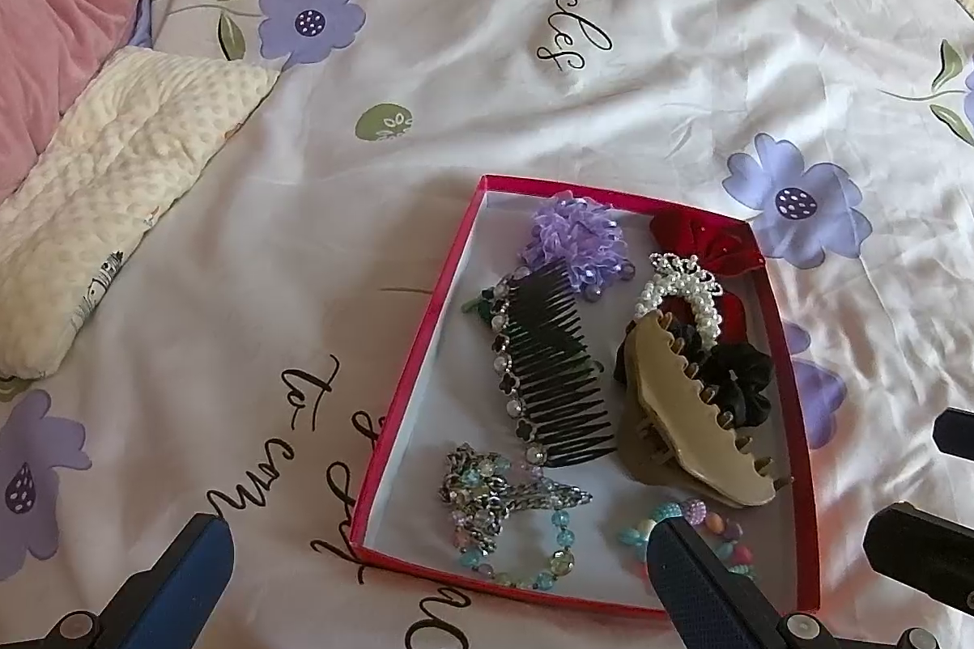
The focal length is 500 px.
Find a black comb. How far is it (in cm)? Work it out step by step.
Position in the image: (546, 368)
Opposite edges: (500, 380), (589, 355)
Size in the image = sqrt((589 - 500)**2 + (380 - 355)**2) = 92 px
Real size ~ 4.7 cm
Depth = focal length * real size / size in the image = 500 * 4.7 / 92 = 25.5 cm
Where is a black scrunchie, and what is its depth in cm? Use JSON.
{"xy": [739, 372], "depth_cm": 23.5}
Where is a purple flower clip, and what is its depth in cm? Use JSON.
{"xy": [573, 230], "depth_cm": 30.7}
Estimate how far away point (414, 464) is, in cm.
24.1
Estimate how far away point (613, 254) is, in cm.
29.6
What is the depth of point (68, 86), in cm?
38.2
